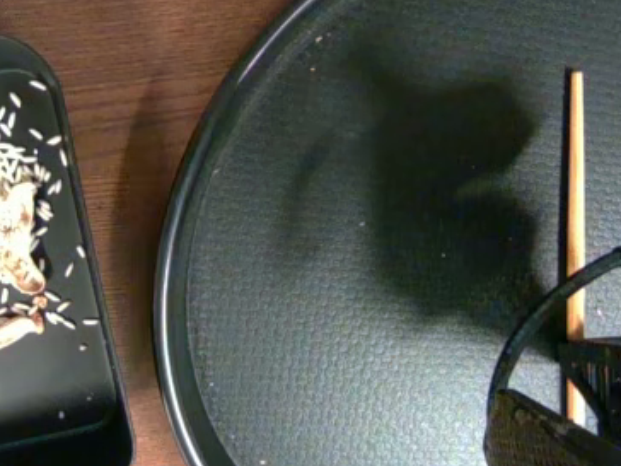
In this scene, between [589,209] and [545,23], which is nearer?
[545,23]

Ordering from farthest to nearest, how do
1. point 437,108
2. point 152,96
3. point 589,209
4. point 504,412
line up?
point 589,209 → point 437,108 → point 152,96 → point 504,412

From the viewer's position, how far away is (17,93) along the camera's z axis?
0.213 meters

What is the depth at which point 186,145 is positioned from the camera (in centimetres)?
22.3

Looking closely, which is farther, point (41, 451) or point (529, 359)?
point (529, 359)

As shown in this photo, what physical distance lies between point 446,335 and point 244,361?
0.105 metres

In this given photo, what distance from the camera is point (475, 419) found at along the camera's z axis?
0.313 meters

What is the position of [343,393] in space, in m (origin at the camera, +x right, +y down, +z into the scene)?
(0.016, 0.082, 0.287)

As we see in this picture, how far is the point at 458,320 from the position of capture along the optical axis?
29.6 cm

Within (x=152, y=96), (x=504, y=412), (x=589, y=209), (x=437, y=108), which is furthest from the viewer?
(x=589, y=209)

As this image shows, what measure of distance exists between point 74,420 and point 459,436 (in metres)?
0.202

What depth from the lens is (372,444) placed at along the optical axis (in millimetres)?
299

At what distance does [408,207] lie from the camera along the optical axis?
27.5 centimetres

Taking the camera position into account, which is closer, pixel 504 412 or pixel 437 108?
pixel 504 412

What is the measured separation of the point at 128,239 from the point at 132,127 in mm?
50

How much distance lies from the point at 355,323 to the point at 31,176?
0.166 m

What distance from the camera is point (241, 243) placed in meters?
0.255

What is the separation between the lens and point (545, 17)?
0.273 m

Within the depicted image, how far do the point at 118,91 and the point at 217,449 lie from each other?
175 mm

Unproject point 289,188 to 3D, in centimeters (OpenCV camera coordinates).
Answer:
(-1.1, -2.0, 25.6)

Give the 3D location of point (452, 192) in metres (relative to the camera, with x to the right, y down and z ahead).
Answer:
(0.068, -0.020, 0.279)

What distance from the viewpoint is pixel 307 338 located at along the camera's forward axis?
0.275 metres

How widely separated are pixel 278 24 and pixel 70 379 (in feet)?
0.599
